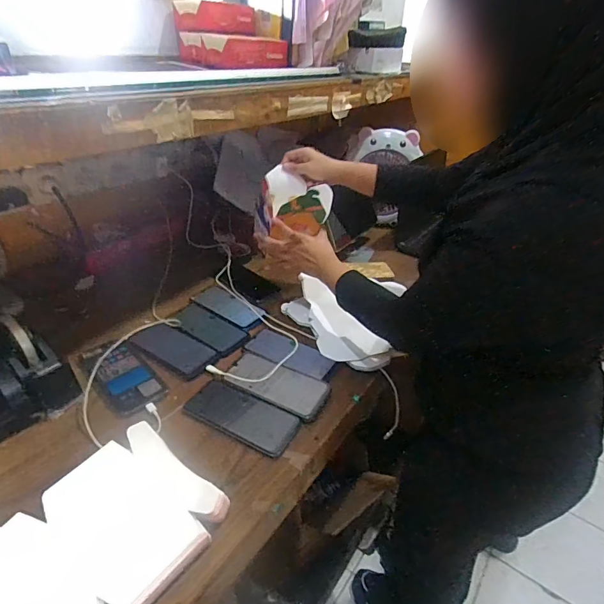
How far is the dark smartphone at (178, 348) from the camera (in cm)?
72.3
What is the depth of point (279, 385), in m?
0.67
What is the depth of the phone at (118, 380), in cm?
66.6
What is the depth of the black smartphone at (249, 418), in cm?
61.7
